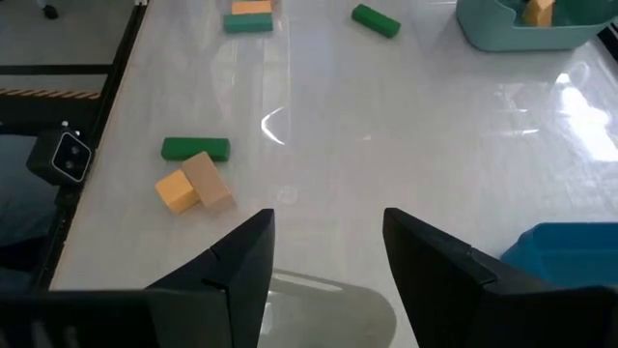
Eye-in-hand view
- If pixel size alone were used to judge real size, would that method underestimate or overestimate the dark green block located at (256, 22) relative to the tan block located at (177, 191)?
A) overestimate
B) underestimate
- B
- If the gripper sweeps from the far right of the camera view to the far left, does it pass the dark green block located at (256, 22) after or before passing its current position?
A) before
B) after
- B
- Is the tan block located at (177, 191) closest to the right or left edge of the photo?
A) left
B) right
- A
